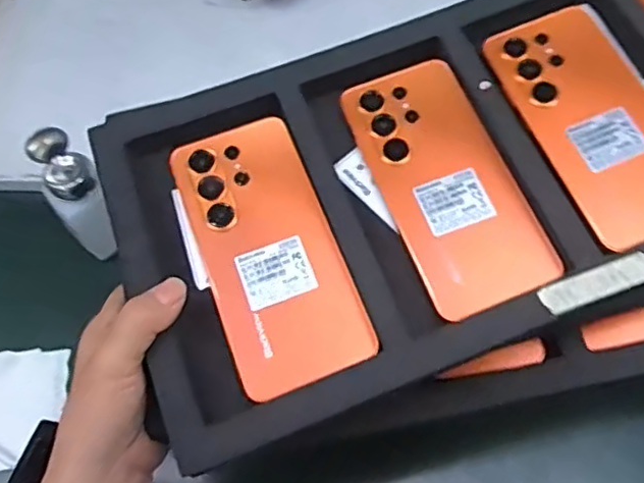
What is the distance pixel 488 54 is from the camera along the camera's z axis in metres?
0.423

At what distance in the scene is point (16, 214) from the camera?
2.044ft

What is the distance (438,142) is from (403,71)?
0.059 m

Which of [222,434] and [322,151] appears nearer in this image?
[222,434]

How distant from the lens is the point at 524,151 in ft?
1.285

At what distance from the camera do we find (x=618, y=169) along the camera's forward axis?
0.380 metres

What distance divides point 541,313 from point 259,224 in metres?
0.169

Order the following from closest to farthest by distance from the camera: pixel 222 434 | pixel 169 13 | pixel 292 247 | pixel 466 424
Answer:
pixel 222 434 < pixel 292 247 < pixel 466 424 < pixel 169 13

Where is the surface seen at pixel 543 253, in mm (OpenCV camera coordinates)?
(128, 6, 365)

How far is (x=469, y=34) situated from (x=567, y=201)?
135 millimetres

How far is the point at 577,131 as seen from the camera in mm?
393

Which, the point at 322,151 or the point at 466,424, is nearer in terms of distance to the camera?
the point at 322,151

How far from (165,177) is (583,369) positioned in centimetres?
28.8

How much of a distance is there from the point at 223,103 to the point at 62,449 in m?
0.223

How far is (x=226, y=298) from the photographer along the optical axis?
0.371m

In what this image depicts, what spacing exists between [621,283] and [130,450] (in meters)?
0.281

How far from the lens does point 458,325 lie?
1.122 ft

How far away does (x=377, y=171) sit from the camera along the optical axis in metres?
0.403

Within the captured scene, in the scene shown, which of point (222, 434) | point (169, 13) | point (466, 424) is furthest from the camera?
point (169, 13)

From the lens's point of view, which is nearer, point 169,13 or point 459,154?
point 459,154

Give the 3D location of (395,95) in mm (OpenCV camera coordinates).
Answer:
(49, -96, 418)

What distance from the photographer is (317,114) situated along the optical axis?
0.415m

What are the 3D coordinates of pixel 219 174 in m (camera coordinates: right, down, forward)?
(-0.063, -0.042, 0.399)
